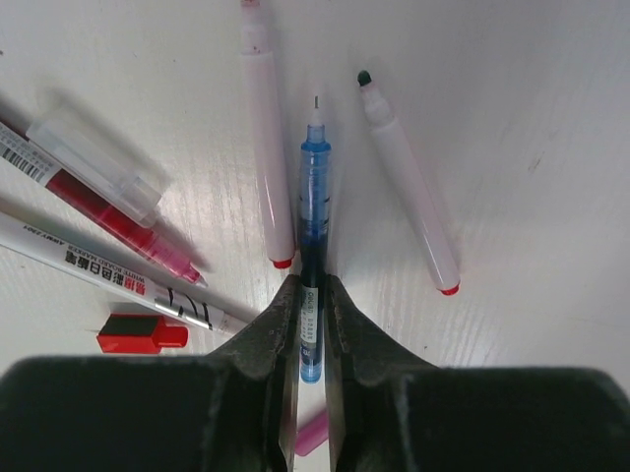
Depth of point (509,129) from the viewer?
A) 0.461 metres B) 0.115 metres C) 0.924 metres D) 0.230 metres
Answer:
B
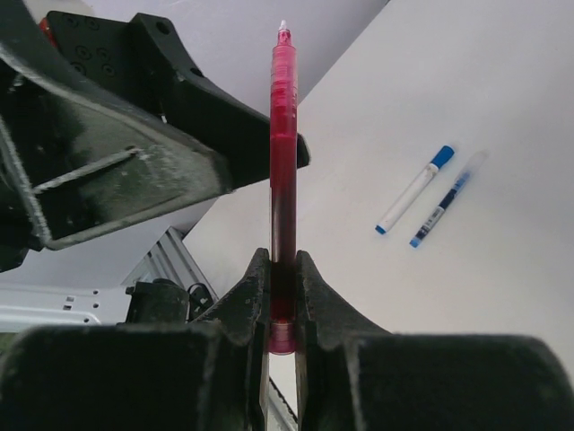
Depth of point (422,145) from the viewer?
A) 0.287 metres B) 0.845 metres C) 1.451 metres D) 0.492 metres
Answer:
D
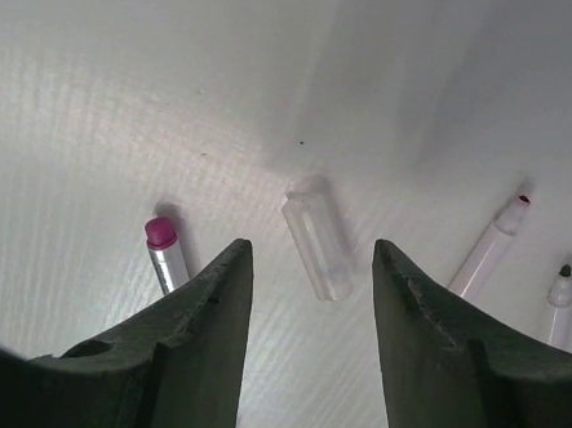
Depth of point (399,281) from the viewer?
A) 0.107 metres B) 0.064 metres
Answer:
A
